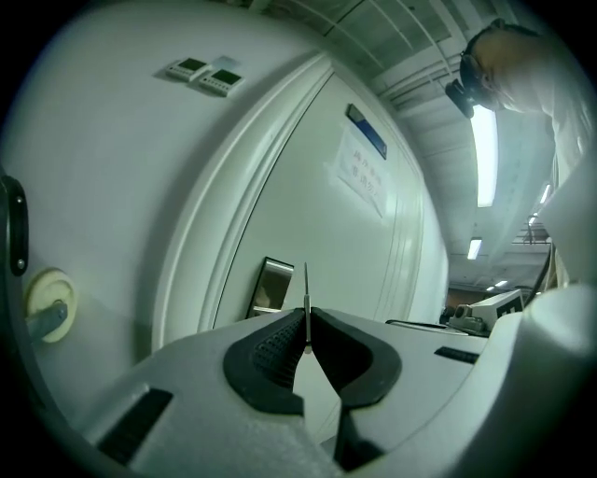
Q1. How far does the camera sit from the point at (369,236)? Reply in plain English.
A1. The camera is separated from the point at (369,236) by 18.6 inches.

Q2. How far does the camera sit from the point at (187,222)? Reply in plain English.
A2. The camera is separated from the point at (187,222) by 7.3 inches.

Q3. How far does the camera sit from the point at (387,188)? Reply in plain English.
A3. The camera is separated from the point at (387,188) by 21.9 inches.

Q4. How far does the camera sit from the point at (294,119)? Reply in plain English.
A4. The camera is separated from the point at (294,119) by 12.1 inches.

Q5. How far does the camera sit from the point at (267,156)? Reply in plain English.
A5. The camera is separated from the point at (267,156) by 10.8 inches.

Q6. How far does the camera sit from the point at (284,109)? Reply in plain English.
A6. The camera is separated from the point at (284,109) by 11.0 inches.

